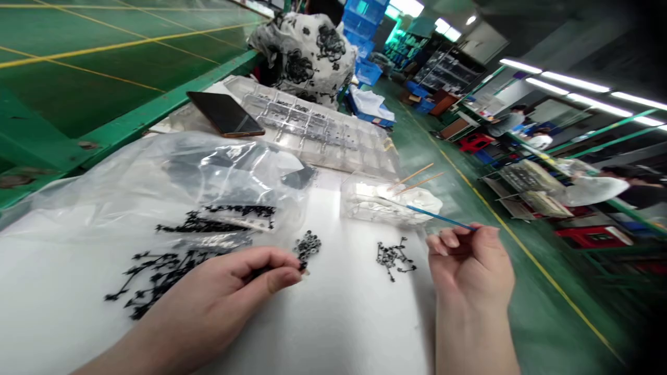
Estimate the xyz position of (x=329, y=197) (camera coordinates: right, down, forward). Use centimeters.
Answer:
(-0.4, 2.8, 35.1)

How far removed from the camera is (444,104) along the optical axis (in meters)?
4.066

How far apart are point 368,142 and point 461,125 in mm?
4332

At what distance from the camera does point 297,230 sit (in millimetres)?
263

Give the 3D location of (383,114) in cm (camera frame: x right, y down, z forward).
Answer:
(47.0, -85.3, 142.4)

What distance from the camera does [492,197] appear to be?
121.24 inches

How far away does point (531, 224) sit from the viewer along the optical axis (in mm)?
3319

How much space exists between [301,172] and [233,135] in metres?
0.145

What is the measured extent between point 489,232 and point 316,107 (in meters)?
0.646

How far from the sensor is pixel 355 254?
277 mm

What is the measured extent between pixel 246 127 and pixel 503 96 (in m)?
6.109

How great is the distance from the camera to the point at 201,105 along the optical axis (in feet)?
1.004

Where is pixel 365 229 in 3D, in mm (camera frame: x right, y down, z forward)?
(69, 112, 326)

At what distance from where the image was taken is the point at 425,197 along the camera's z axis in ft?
1.202

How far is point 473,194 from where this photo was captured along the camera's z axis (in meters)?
2.774

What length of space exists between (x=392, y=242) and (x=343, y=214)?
125 mm

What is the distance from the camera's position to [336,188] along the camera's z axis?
378 millimetres
